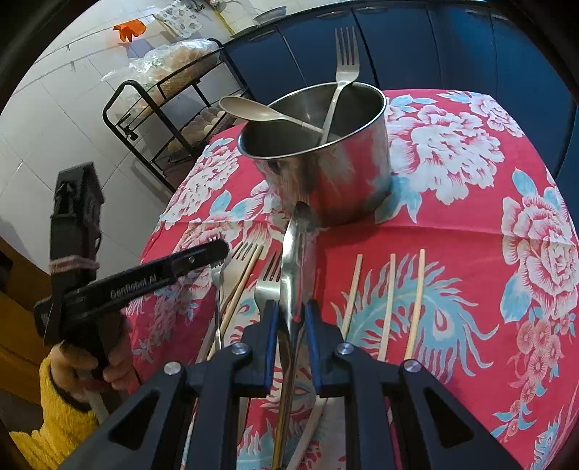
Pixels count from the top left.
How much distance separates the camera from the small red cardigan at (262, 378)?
not in this picture
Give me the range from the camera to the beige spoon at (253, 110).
6.7 in
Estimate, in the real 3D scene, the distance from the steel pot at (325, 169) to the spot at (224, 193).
7.2 in
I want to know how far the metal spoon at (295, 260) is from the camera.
5.2 in
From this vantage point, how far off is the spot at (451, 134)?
7.0 in
